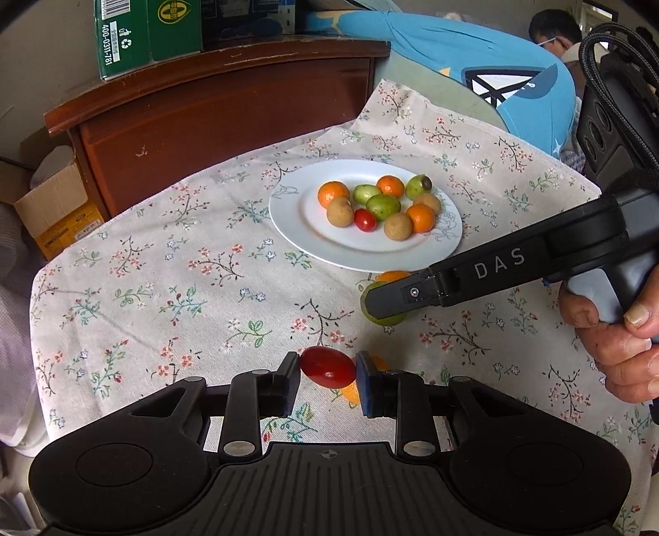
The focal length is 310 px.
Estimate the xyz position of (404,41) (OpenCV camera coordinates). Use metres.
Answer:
(0.116, -0.381, 0.361)

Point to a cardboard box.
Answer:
(57, 210)

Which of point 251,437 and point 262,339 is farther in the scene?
point 262,339

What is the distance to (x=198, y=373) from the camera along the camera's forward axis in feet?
0.657

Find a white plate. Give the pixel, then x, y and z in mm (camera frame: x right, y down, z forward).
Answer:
(288, 215), at (-42, -69, 297)

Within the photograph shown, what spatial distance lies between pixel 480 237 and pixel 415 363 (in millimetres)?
178

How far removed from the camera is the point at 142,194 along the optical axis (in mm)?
314

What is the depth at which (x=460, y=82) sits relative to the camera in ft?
1.102

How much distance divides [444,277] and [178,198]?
1.065ft

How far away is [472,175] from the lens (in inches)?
15.97

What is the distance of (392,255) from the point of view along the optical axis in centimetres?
27.1

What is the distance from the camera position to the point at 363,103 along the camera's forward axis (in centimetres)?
46.0

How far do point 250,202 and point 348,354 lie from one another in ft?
0.694

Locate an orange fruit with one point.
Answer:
(354, 391)

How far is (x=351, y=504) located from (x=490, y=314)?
0.793 ft

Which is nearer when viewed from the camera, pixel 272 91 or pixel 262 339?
pixel 262 339

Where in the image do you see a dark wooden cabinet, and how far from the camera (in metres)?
(222, 120), 0.329 metres

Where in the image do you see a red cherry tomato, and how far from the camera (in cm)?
(327, 366), 14.4 cm

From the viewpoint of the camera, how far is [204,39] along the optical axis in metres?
0.407

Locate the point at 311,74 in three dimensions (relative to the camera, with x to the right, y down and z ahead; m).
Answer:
(-0.027, -0.297, 0.362)

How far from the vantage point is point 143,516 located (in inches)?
1.37
